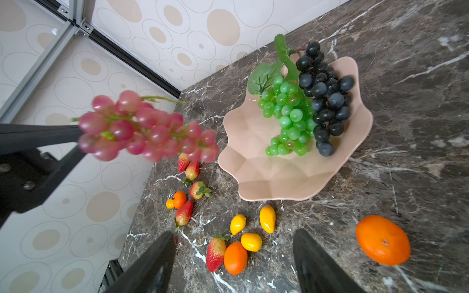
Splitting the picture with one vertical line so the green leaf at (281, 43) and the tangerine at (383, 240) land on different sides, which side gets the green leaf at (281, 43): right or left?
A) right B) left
B
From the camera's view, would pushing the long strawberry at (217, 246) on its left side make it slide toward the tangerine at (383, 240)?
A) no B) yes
B
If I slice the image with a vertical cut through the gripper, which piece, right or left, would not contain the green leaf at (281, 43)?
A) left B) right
A
